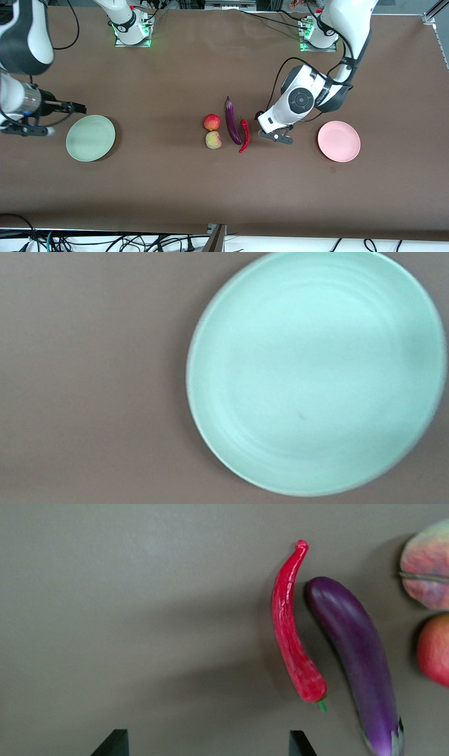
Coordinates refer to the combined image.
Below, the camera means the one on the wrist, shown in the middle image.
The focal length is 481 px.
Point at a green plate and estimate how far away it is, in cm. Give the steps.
Location: (317, 368)
Edges: (186, 369), (447, 369)
Apparent span = 447 - 186 = 261 px
Physical span ≈ 22.8 cm
Distance = focal length · physical span / apparent span = 481 · 22.8 / 261 = 42.0 cm
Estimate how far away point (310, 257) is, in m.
0.396
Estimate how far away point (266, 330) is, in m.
0.426
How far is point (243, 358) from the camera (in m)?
0.434
